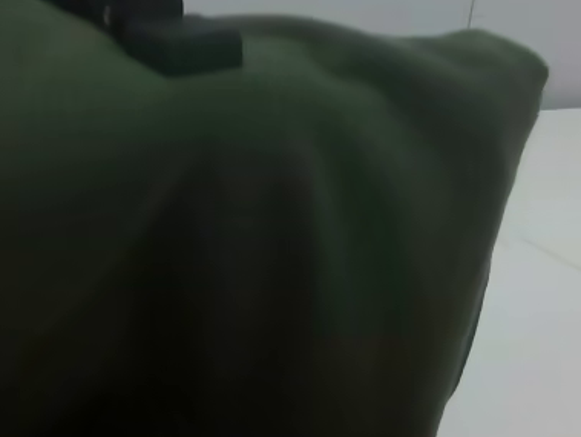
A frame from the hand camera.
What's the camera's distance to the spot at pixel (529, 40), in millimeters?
I'd say 1045 mm.
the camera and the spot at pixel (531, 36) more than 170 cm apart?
no
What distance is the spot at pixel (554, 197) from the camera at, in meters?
0.759 m from the camera.
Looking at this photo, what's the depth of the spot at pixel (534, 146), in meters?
The depth is 0.907 m.
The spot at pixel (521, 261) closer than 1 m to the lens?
yes
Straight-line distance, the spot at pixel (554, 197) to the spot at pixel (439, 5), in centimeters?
I get 31.0 cm.
